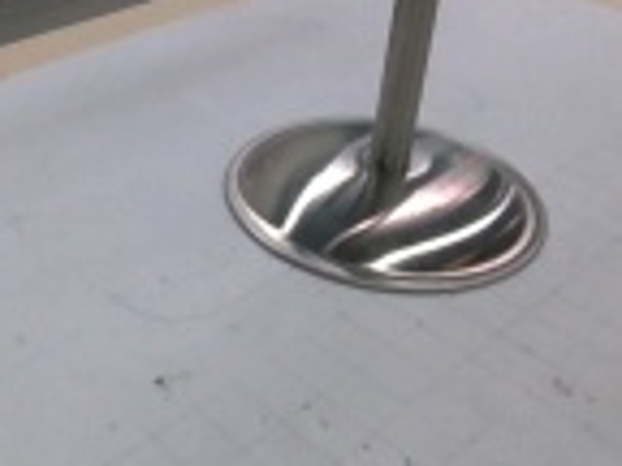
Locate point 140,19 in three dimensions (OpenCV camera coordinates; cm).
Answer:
(-11.4, -14.4, 61.3)

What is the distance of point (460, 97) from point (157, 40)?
0.620 feet

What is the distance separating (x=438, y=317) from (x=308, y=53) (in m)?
0.253

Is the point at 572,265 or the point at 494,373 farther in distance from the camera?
the point at 572,265

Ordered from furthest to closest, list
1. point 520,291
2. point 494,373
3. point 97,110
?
point 97,110
point 520,291
point 494,373

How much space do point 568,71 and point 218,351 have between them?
345 mm

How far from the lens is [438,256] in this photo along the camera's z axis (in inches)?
16.30

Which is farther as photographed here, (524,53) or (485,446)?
(524,53)

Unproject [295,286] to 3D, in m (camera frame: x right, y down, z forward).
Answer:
(-0.007, 0.022, 0.396)

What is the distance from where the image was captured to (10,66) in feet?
1.755

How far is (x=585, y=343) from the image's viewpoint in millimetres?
386

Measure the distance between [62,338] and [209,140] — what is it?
168mm

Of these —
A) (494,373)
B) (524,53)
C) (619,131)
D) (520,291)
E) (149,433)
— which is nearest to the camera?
(149,433)

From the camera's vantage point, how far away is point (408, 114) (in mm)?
429

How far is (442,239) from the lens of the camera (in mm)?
424

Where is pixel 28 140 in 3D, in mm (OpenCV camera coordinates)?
(-146, -48, 469)

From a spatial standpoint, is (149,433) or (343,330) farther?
(343,330)

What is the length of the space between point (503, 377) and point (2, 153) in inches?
10.22

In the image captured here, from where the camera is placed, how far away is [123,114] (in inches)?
19.78

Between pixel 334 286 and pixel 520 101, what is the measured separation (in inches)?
8.74

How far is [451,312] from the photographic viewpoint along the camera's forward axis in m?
0.393

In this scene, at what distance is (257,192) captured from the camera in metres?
0.442

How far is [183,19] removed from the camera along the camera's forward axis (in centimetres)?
61.9
